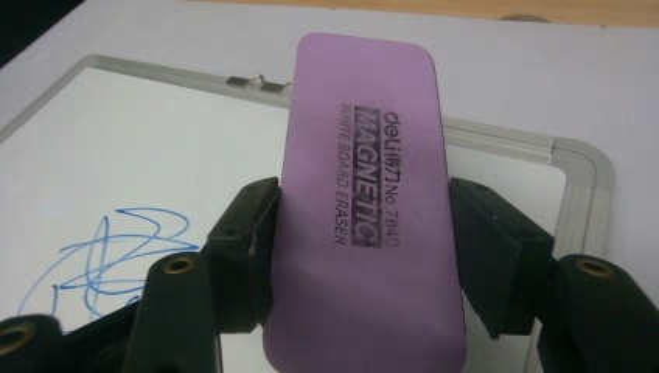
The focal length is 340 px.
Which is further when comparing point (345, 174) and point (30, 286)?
point (30, 286)

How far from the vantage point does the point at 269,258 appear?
7.8 centimetres

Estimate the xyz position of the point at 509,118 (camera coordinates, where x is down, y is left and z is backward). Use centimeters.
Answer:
(-3.8, -10.3, -19.2)

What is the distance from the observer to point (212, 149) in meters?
0.226

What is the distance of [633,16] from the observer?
23.1cm

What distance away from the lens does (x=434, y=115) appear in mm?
93

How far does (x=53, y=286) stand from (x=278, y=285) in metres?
0.197

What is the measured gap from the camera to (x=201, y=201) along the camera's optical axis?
0.205 metres

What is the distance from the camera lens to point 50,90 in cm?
32.6

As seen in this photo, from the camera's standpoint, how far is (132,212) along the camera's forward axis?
214mm

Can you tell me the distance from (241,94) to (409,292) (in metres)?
0.209

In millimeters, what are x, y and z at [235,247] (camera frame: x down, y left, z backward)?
(12, 18, -65)

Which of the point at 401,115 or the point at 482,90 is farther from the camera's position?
the point at 482,90

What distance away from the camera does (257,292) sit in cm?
7.1

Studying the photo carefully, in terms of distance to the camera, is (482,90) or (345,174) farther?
(482,90)

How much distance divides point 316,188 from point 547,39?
221 millimetres
